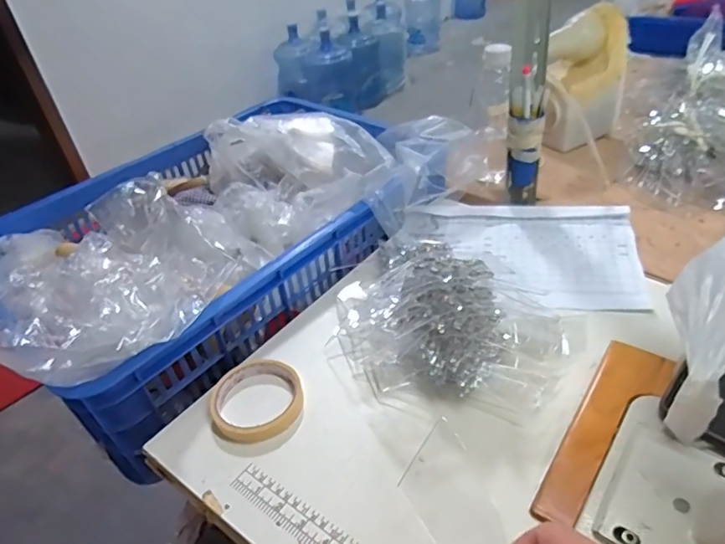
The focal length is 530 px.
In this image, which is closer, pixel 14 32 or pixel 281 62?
pixel 14 32

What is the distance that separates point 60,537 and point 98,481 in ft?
0.433

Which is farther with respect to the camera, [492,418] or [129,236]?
[129,236]

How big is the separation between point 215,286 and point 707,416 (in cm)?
45.9

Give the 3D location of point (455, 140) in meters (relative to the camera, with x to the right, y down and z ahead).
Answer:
(0.132, -0.188, 0.756)

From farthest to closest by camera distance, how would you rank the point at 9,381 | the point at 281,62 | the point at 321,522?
the point at 281,62 > the point at 9,381 > the point at 321,522

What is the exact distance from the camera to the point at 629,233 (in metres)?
0.665

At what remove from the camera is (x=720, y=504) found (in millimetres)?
381

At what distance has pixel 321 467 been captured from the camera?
463 millimetres

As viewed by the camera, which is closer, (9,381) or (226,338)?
(226,338)

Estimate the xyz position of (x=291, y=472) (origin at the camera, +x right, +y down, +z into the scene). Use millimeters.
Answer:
(-62, 175, 462)

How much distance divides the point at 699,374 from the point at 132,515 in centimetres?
123.1

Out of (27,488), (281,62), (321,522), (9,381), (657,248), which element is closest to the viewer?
(321,522)

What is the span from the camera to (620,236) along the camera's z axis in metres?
0.662

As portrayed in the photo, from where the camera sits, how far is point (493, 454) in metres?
0.458

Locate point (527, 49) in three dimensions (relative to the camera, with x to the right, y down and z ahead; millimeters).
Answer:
(199, -267, 637)

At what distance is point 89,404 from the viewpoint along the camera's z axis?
19.32 inches

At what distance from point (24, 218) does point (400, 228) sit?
0.529 m

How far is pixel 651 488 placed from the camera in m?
0.400

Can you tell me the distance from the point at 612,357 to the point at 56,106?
2.057 meters

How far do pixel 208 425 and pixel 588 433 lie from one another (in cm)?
34.6

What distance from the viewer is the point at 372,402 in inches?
20.34

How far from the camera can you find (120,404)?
0.516 m
